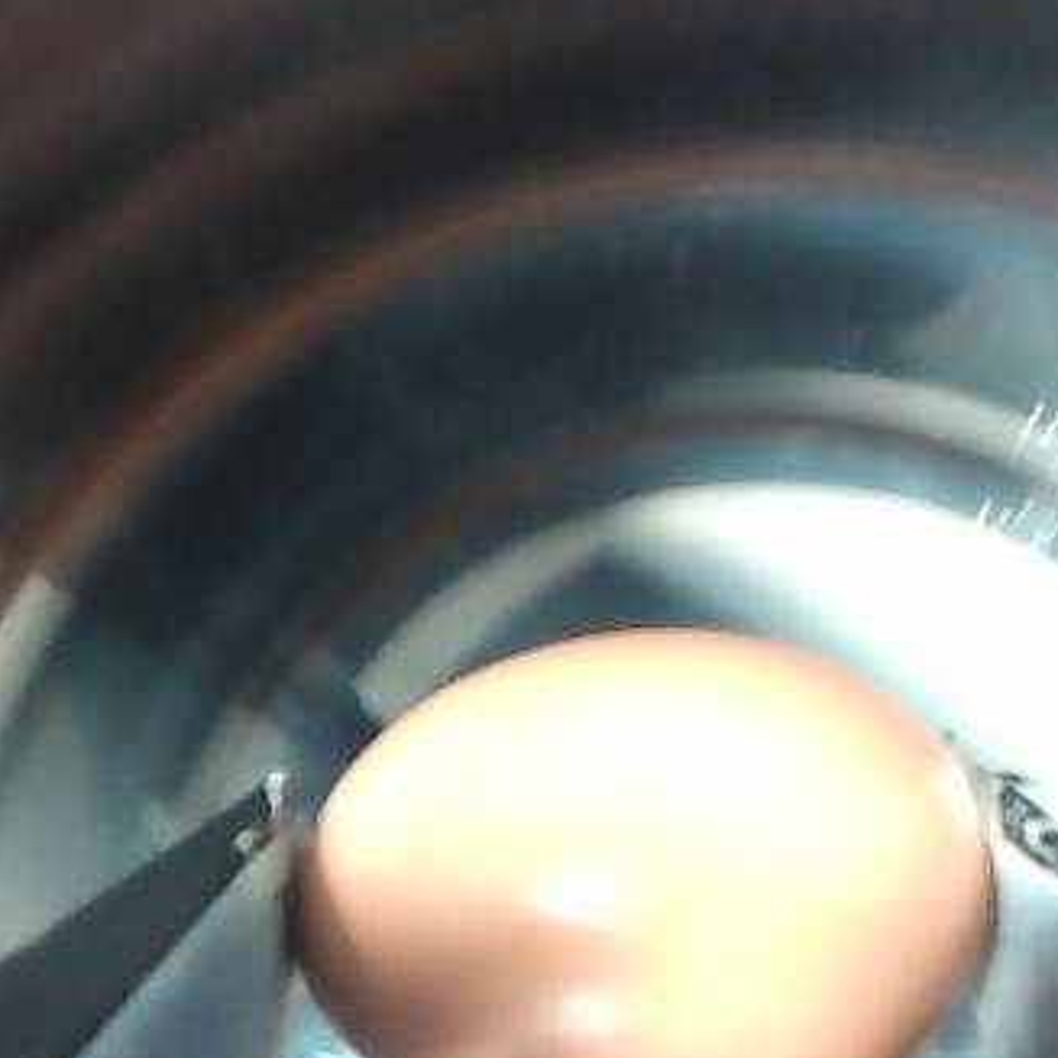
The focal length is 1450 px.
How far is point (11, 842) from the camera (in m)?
0.153
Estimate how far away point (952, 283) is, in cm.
17.2
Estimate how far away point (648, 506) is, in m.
0.199
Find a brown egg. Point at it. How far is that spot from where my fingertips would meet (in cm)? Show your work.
Where the fingertips would meet: at (639, 814), depth ≈ 13.4 cm
Brown egg: at (648, 891), depth ≈ 10.5 cm
Forward = object depth - fingertip depth = 10.5 - 13.4 = -2.9 cm
Right of the fingertips ≈ 0.1 cm
Down from the fingertips ≈ 0.0 cm
Straight-line distance = √(forward² + right² + down²) = √((-2.9)² + 0.1² + 0.0²) = 2.9 cm
